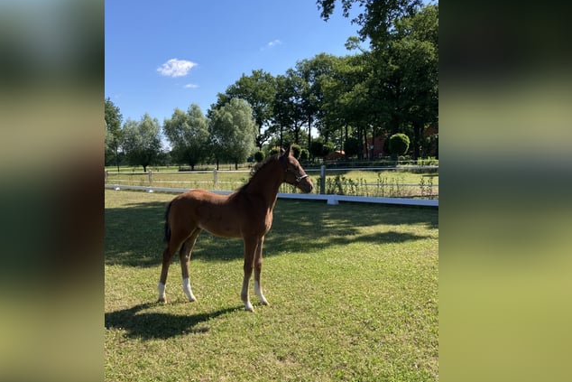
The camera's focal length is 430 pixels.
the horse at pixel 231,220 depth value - 3.73 meters.
